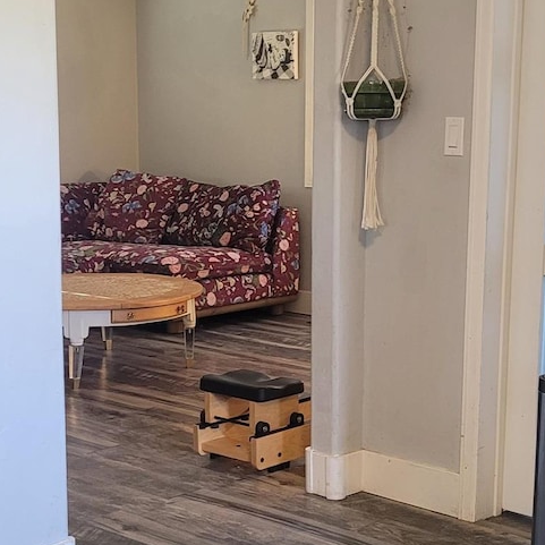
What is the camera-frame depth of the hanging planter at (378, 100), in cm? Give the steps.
Edges: (341, 96), (407, 96)
Actual span parallel to the image plane ≈ 19.6 cm
Apparent span = 407 - 341 = 66 px
Focal length ≈ 1170 px
Distance = focal length * actual span / apparent span = 1170 * 19.6 / 66 = 347.5 cm
